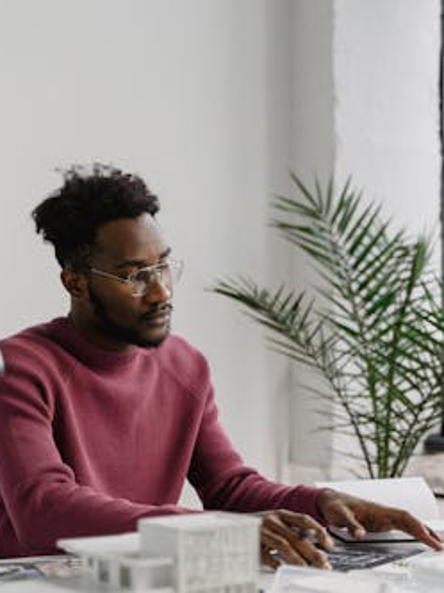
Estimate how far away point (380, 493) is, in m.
2.271
